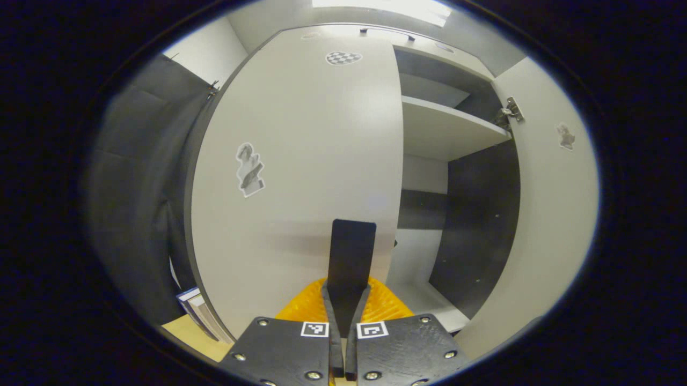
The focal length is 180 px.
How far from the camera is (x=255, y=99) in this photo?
0.171 metres

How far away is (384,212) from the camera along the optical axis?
0.529 feet

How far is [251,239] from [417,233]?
1.470ft

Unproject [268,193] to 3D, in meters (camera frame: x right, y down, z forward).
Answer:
(-0.077, -0.003, 0.167)

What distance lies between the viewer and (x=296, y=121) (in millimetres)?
168

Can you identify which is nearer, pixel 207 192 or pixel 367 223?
pixel 367 223

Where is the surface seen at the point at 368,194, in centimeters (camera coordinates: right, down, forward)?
(2.4, -0.2, 16.3)

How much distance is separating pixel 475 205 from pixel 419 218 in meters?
0.181

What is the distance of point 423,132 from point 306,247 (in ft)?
1.028

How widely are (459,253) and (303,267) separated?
40.2cm

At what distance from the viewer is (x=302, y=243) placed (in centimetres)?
16.4

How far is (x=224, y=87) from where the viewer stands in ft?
0.573

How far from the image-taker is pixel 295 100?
0.169m

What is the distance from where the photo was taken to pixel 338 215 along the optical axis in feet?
0.534

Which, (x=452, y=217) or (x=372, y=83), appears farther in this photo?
(x=452, y=217)

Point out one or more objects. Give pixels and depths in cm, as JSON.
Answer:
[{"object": "dark upright handle", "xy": [352, 258], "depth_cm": 12.1}]

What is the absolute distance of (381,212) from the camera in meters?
0.161

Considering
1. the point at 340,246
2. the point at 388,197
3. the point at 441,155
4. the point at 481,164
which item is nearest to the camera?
the point at 340,246
